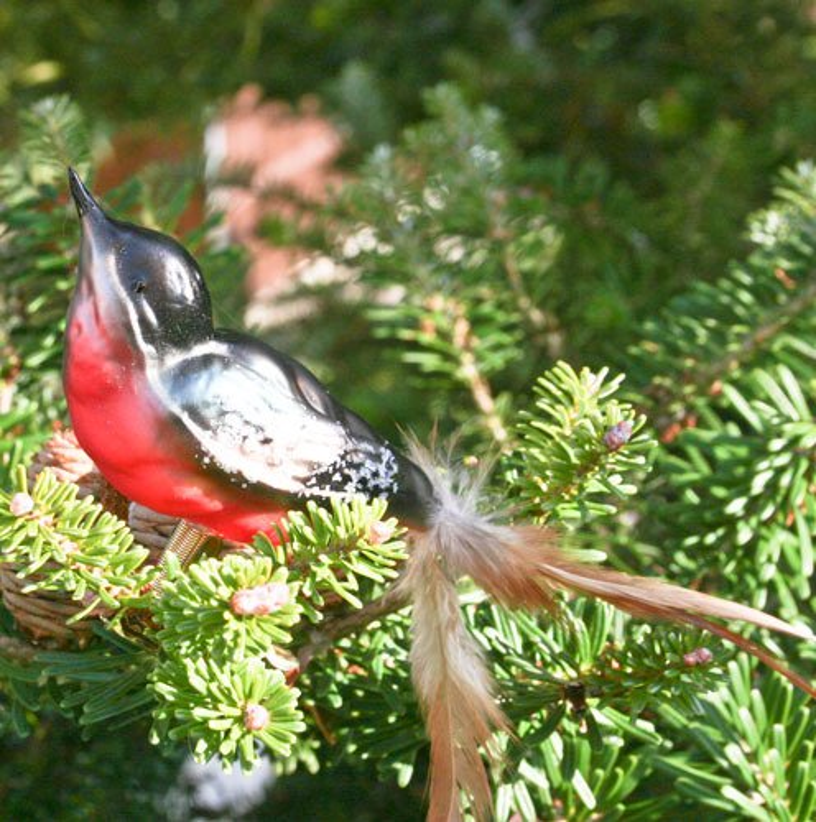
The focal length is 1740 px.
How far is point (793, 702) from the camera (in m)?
0.36
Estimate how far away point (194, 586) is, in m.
0.30
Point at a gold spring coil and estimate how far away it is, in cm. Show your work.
Pixel: (180, 549)
Opposite edges: (152, 587), (196, 528)
Size in pixels = √((196 - 152)² + (587 - 528)²) = 74 px
Actual size ≈ 1.4 cm
Distance = focal length × actual size / size in pixels = 1740 × 1.4 / 74 = 32.9 cm
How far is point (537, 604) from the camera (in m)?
0.32
